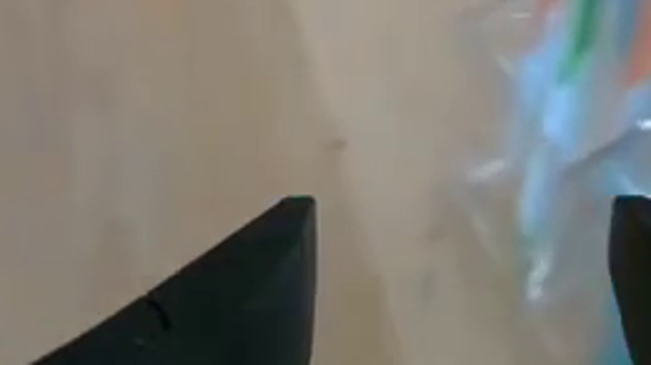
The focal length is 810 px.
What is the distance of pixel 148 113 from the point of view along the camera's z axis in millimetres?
312

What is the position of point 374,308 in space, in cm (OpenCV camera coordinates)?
(1.6, 3.9, 26.2)

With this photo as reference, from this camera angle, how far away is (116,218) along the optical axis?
0.29m

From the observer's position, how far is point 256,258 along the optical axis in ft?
0.28

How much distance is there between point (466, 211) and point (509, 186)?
1.9cm

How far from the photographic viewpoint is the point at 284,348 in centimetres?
8.8

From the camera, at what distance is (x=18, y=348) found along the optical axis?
0.26 m

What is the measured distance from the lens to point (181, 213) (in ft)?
0.94

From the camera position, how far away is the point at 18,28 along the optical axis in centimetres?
34.2

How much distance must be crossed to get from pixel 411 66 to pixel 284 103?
52 millimetres

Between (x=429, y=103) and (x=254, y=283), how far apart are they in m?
0.23

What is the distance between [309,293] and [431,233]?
0.18 metres

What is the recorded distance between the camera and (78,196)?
0.29m

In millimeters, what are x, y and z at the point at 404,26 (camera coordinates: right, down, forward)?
(33, -65, 327)

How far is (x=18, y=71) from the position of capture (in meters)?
0.33

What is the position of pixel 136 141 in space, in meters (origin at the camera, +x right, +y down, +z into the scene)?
(-0.069, -0.016, 0.305)

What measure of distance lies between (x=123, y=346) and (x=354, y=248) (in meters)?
0.21
